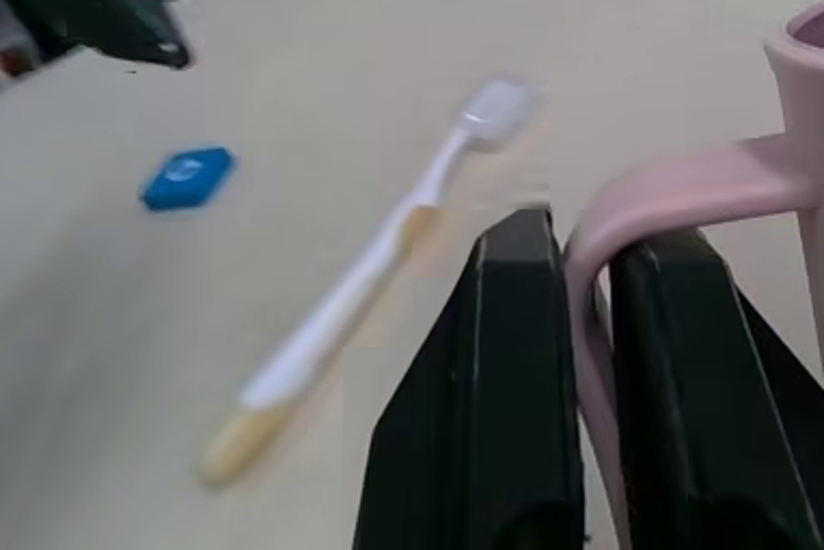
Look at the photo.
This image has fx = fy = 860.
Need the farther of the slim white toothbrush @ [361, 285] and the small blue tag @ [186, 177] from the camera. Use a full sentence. In this photo, of the slim white toothbrush @ [361, 285] and the small blue tag @ [186, 177], the more distant one is the small blue tag.
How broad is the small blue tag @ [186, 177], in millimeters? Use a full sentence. The true width of the small blue tag @ [186, 177] is 40 mm.
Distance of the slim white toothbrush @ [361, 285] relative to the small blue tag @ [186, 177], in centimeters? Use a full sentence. Going straight from the small blue tag @ [186, 177] to the slim white toothbrush @ [361, 285] covers 13 cm.
